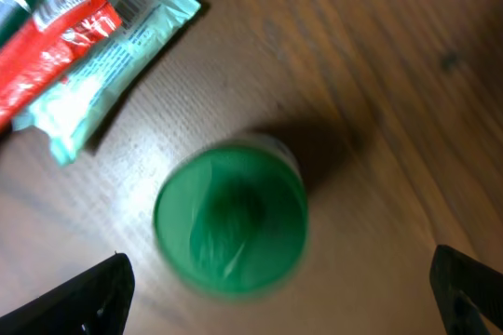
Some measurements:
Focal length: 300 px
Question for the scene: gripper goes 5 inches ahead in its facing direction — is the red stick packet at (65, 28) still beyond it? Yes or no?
no
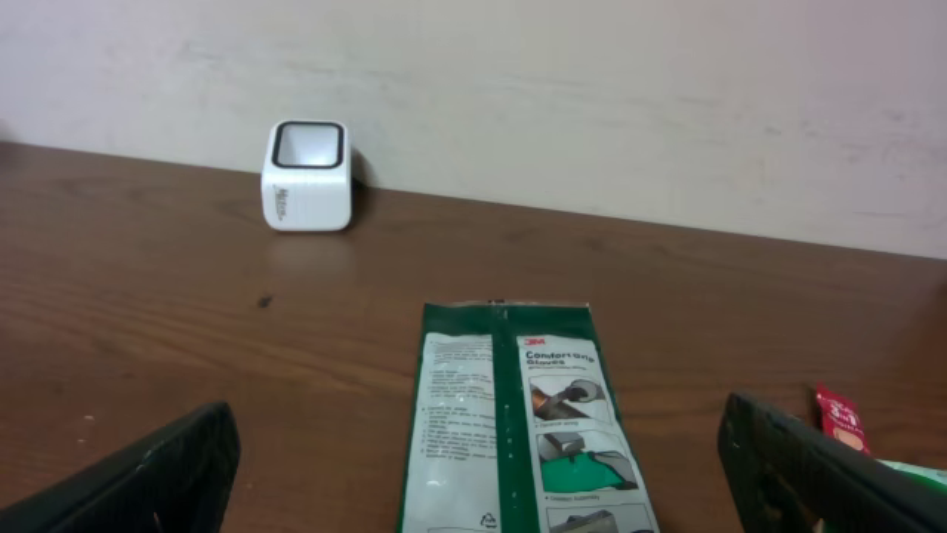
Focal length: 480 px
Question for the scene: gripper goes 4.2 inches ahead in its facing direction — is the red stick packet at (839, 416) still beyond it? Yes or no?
yes
